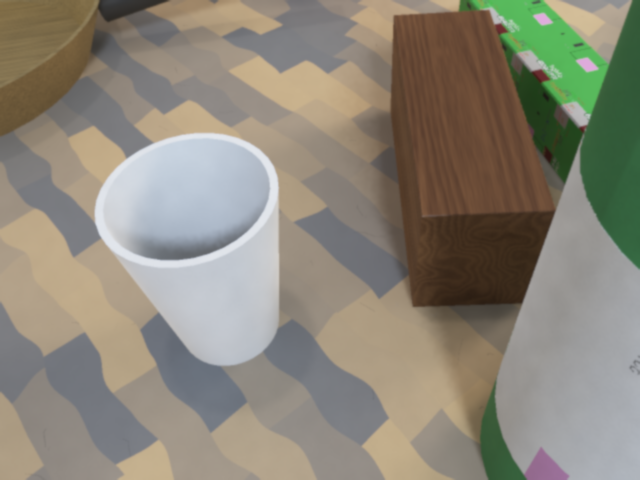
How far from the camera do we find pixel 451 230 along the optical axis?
0.817 ft

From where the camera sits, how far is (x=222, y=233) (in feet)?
0.927

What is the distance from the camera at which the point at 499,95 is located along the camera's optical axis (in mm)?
287

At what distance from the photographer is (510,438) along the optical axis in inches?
8.04

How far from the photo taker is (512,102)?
28.3 centimetres

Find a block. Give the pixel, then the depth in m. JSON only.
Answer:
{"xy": [464, 163], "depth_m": 0.259}

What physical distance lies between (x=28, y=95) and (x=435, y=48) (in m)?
0.255

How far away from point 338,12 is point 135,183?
0.286m

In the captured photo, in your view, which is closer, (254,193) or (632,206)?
(632,206)

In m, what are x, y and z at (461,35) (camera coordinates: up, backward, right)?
(0.109, -0.320, 0.075)

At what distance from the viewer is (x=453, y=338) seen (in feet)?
0.926

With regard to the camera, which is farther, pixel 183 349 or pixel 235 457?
pixel 183 349

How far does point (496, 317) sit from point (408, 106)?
0.109 m

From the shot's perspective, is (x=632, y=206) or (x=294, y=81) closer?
(x=632, y=206)

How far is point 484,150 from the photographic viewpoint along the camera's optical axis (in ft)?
0.865

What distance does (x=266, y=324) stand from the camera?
0.269m

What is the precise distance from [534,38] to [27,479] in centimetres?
35.4

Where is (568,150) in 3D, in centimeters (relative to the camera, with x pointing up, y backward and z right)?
(4.9, -32.6, 13.5)
